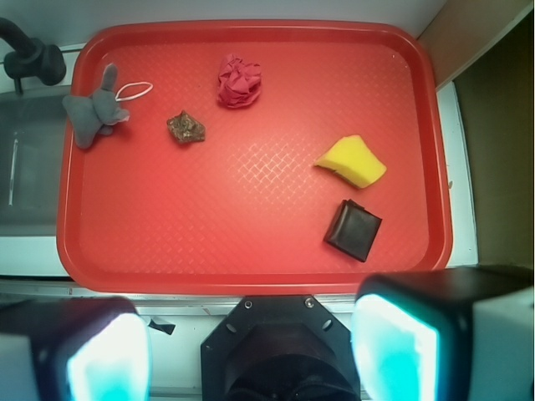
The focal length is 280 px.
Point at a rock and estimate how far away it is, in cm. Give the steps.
Pixel: (185, 127)
Opposite edges: (178, 115), (194, 142)
Size in pixels = √((194 − 178)² + (142 − 115)²) = 31 px
True size ≈ 3.1 cm
Distance = focal length × true size ÷ size in pixels = 280 × 3.1 ÷ 31 = 28.0 cm
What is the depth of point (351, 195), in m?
0.29
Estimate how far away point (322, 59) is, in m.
0.31
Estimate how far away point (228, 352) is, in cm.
25.5
